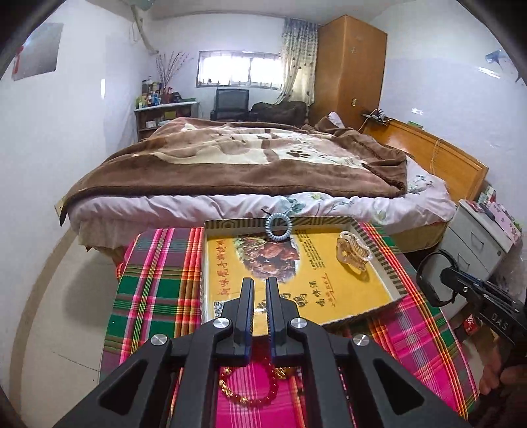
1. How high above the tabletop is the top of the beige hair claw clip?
Roughly 38 mm
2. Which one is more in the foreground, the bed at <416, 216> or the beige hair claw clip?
The beige hair claw clip
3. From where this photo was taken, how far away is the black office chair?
Roughly 2190 mm
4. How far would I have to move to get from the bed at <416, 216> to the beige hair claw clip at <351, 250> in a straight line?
Roughly 672 mm
